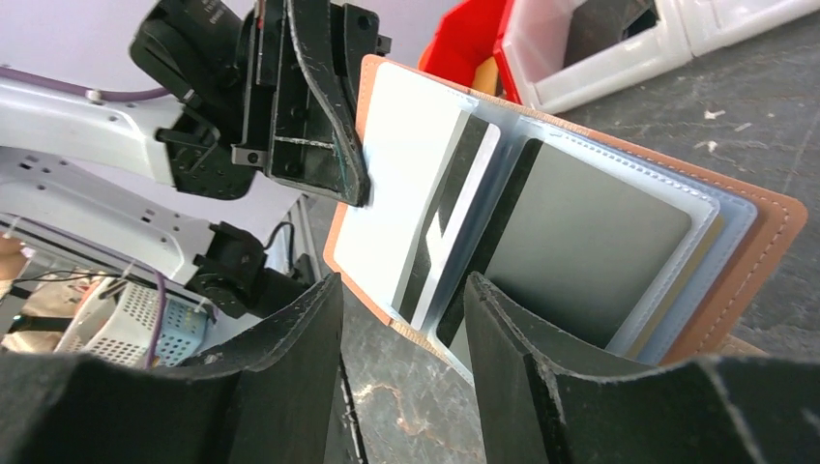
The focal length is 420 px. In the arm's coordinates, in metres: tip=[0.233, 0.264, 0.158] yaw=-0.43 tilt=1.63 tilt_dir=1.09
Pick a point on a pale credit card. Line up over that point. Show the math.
Pale credit card: at (406, 208)
Where the gripper would land: (424, 293)
Error right in the picture ≈ 0.008 m (measured parallel to the ground, though from here the point appears left of the landing spot)
Error up in the picture ≈ 0.027 m
Picture right, in the arm's axes = (cos(yaw), sin(yaw)) = (cos(-0.43), sin(-0.43)) = (0.909, -0.417)
Picture up, in the arm's axes = (-sin(yaw), cos(yaw)) = (0.417, 0.909)
Move = error right · picture right + error up · picture up = 0.008 · (0.909, -0.417) + 0.027 · (0.417, 0.909) = (0.019, 0.021) m
Target = tip + move = (0.233, 0.264) + (0.019, 0.021) = (0.252, 0.285) m
Length of the move = √(0.019² + 0.021²) = 0.028 m
Lined up already (within 0.02 m)? 0.028 ≥ 0.02, so no
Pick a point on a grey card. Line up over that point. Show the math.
Grey card: at (596, 242)
Where the gripper would land: (424, 293)
Error right in the picture ≈ 0.063 m
Error up in the picture ≈ -0.014 m (measured parallel to the ground, though from here the point appears above the landing spot)
Picture right, in the arm's axes = (cos(yaw), sin(yaw)) = (cos(-0.43), sin(-0.43)) = (0.909, -0.417)
Picture up, in the arm's axes = (-sin(yaw), cos(yaw)) = (0.417, 0.909)
Move = error right · picture right + error up · picture up = 0.063 · (0.909, -0.417) + (-0.014) · (0.417, 0.909) = (0.051, -0.039) m
Target = tip + move = (0.233, 0.264) + (0.051, -0.039) = (0.284, 0.225) m
Length of the move = √(0.051² + (-0.039)²) = 0.064 m
Lined up already (within 0.02 m)? 0.064 ≥ 0.02, so no
